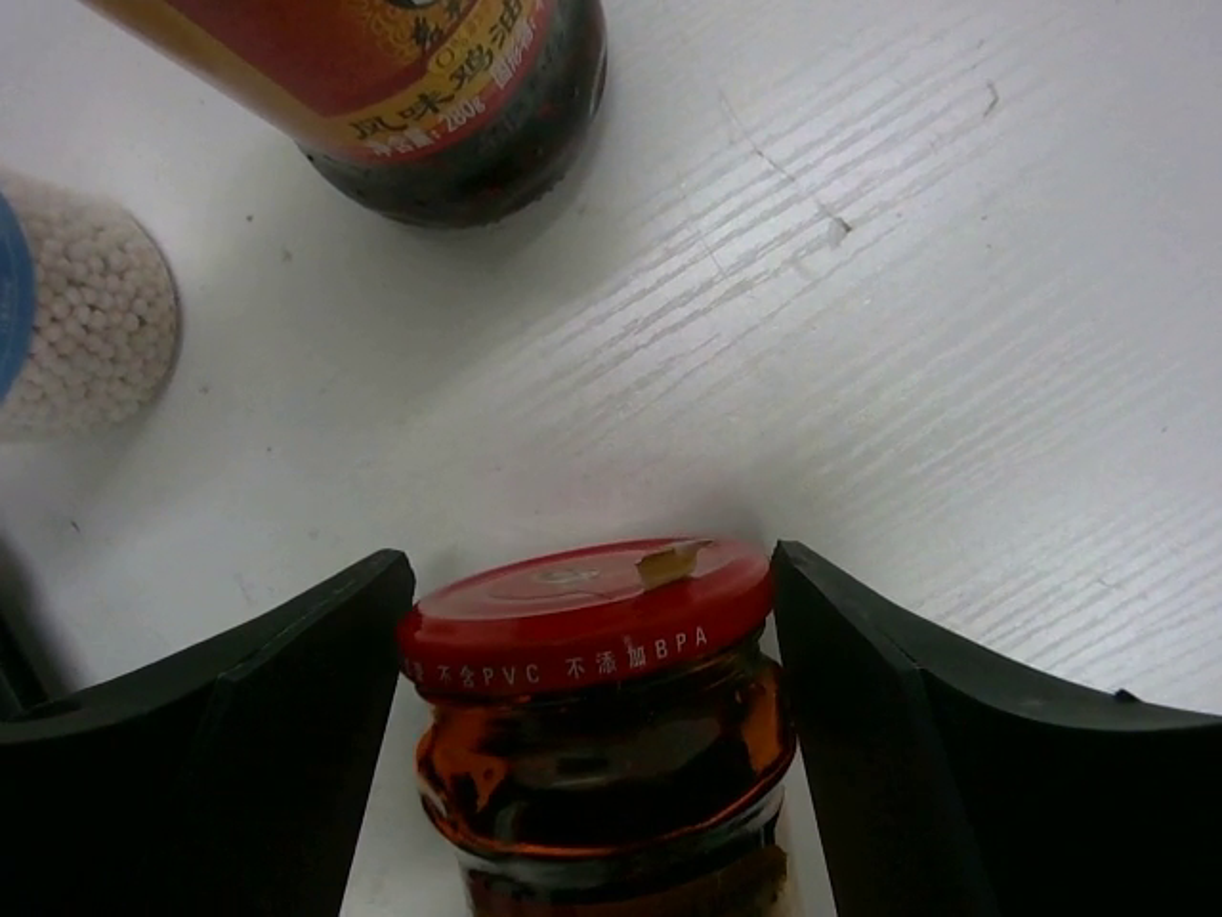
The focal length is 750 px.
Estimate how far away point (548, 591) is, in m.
0.13
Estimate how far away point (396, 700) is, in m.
0.17
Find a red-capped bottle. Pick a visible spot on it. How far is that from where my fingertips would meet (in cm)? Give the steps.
Where the fingertips would meet: at (589, 562), depth ≈ 14.9 cm
Red-capped bottle: at (604, 755), depth ≈ 10.3 cm
Forward = object depth − fingertip depth = 10.3 − 14.9 = -4.6 cm
Right of the fingertips ≈ 0.4 cm
Down from the fingertips ≈ 2.1 cm
Total distance = √(forward² + right² + down²) = √((-4.6)² + 0.4² + 2.1²) = 5.1 cm
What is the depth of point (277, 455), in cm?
17.5
